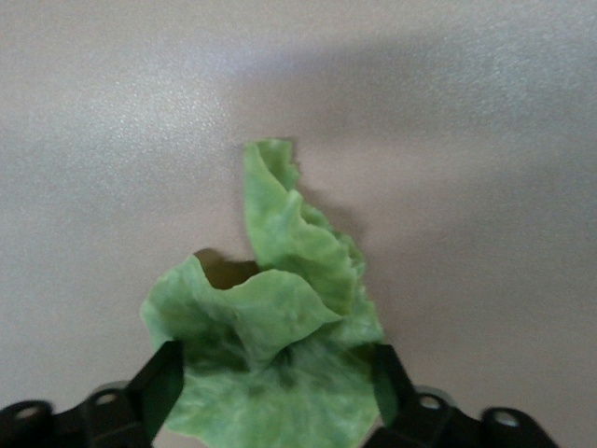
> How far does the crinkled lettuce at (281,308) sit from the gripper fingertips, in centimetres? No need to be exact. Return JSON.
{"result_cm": 5}
